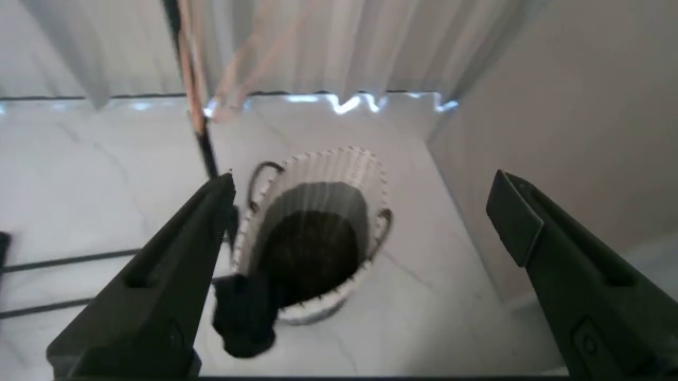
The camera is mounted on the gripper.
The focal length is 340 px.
Work out which of the spot at pixel column 105, row 192 and the spot at pixel column 418, row 128 is closer to the camera. Answer: spot at pixel column 105, row 192
I'm trying to figure out if the spot at pixel column 352, row 110 or the spot at pixel column 283, row 262 is closer to the camera. Which? Answer: spot at pixel column 283, row 262
Estimate depth: the spot at pixel column 474, row 65. Measure in centimetres. Number only. Answer: 160
